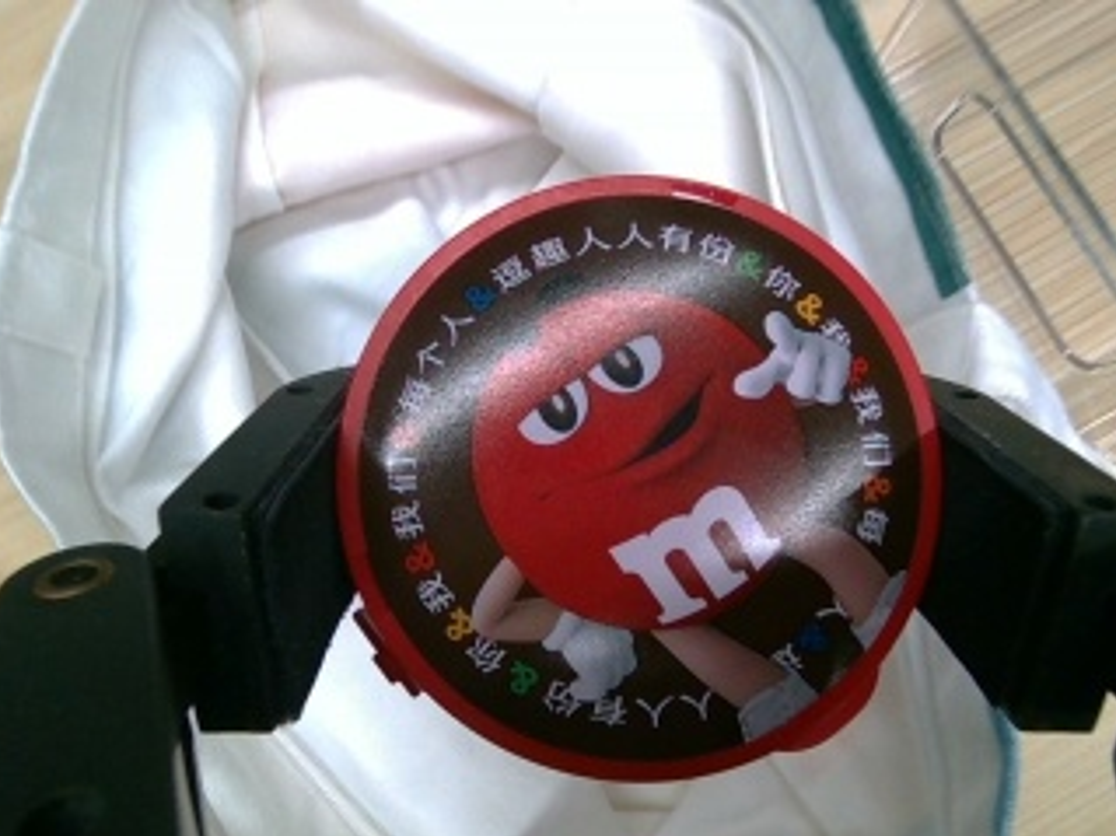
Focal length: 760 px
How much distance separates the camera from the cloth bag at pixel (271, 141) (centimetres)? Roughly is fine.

24 cm

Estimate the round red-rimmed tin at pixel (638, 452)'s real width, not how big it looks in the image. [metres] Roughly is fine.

0.07 m

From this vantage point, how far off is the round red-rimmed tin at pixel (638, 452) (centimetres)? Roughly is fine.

8 cm

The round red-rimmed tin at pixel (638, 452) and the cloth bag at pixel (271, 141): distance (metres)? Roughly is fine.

0.21 m

